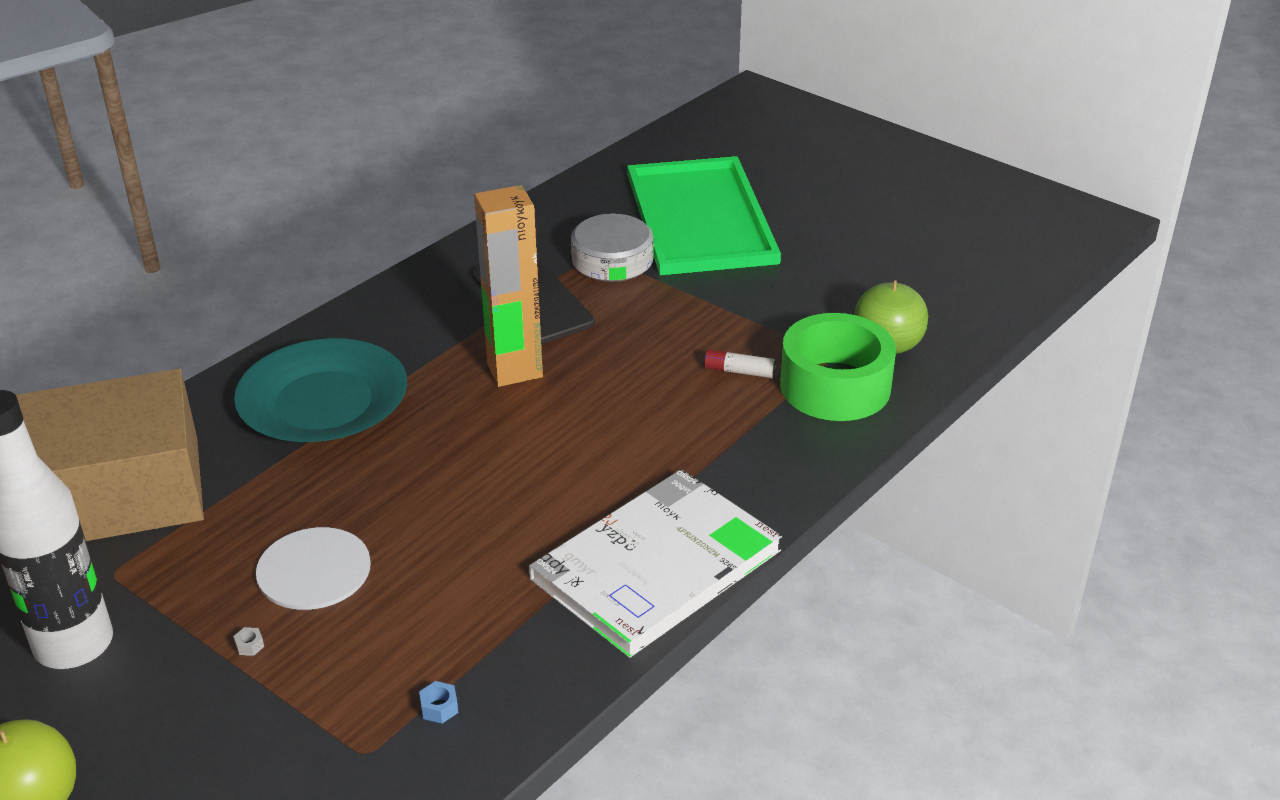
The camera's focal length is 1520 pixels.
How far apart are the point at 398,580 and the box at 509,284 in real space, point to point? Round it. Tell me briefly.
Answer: 1 ft
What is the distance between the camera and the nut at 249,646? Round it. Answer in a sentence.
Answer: I'd estimate 4 ft.
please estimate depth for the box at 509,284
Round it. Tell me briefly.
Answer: Depth: 4 ft.
